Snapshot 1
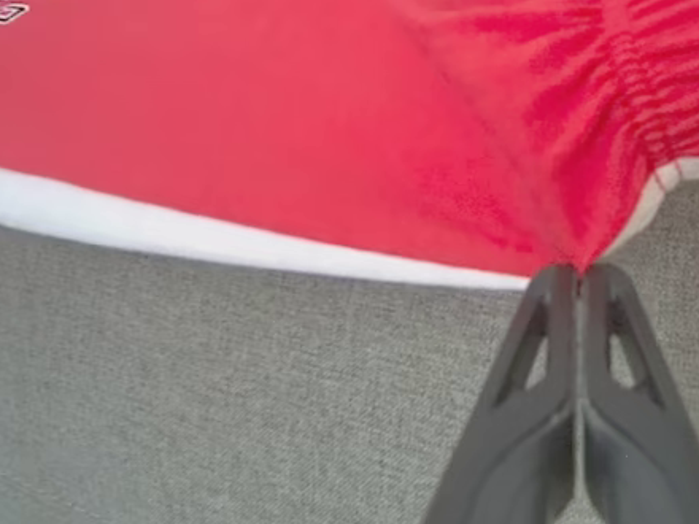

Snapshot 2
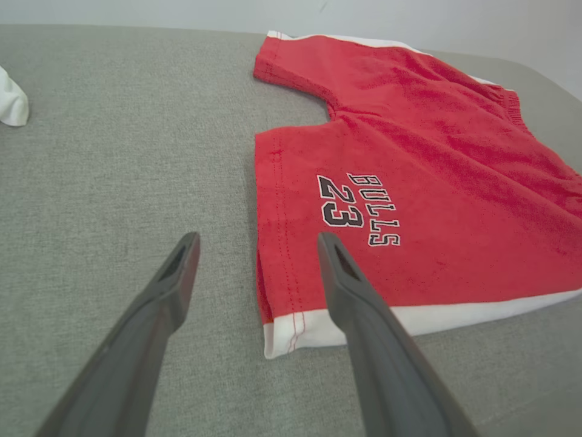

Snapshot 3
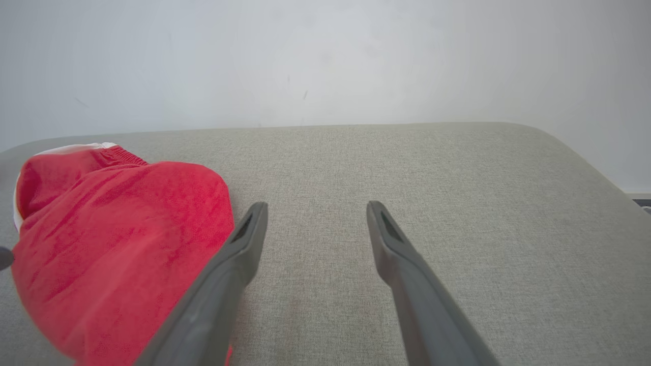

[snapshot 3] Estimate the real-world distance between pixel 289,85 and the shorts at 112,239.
roughly 0.435 m
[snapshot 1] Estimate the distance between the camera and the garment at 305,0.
roughly 0.193 m
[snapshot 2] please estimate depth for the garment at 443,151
roughly 0.250 m
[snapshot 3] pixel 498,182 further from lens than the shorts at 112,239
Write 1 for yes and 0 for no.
1
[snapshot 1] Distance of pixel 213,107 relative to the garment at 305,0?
roughly 0.033 m
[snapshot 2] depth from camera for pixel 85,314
roughly 0.132 m
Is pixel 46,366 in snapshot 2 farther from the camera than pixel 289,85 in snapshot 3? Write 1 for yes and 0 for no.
0
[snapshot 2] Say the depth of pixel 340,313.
roughly 0.085 m
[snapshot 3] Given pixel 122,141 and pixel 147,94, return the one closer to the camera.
pixel 122,141
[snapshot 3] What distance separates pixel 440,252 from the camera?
roughly 0.209 m
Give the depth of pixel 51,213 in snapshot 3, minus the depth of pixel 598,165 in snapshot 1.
0.033 m
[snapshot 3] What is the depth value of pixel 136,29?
roughly 0.472 m
